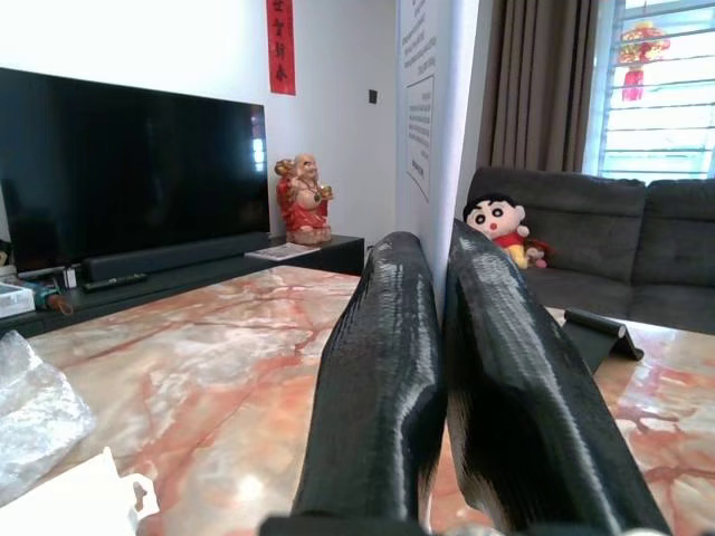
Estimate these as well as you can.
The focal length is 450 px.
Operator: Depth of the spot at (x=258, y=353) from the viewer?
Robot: 58.8 cm
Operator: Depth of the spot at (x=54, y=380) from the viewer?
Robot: 40.3 cm
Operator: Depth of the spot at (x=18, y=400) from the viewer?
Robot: 38.2 cm
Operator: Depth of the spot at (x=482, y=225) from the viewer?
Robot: 214.2 cm
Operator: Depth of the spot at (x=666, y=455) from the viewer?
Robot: 38.2 cm
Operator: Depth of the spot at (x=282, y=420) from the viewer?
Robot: 43.5 cm
